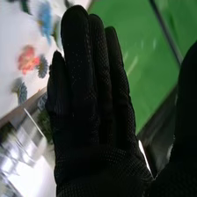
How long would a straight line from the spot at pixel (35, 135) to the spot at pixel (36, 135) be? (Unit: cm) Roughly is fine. approx. 2 cm
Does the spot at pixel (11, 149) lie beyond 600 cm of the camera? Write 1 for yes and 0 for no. 0
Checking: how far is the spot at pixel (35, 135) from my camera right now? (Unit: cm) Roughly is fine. approx. 248 cm
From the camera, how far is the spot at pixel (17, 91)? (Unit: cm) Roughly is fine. approx. 27 cm
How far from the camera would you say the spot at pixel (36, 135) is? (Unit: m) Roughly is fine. approx. 2.48 m
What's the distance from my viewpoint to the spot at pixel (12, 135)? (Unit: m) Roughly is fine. approx. 1.63 m
